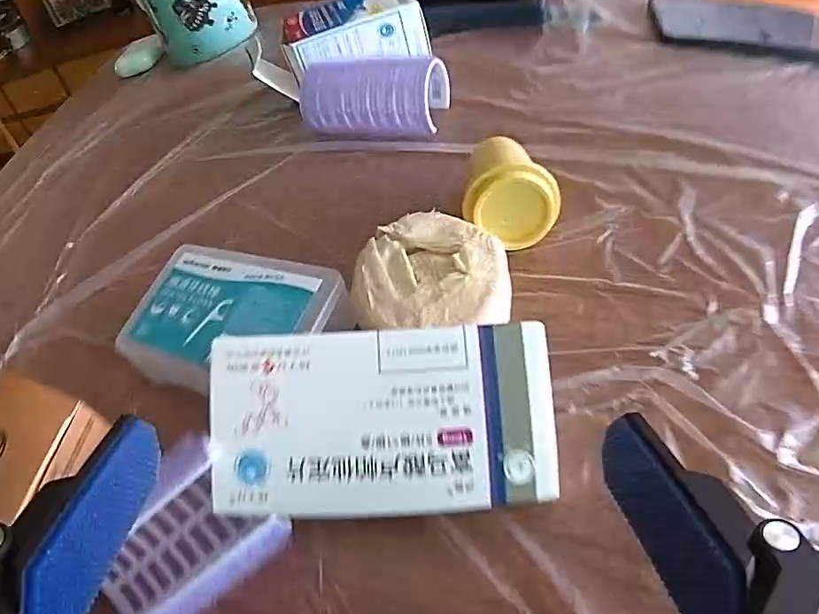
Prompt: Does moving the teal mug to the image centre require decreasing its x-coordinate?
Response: No

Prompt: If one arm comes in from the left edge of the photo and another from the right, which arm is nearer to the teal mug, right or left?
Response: Left

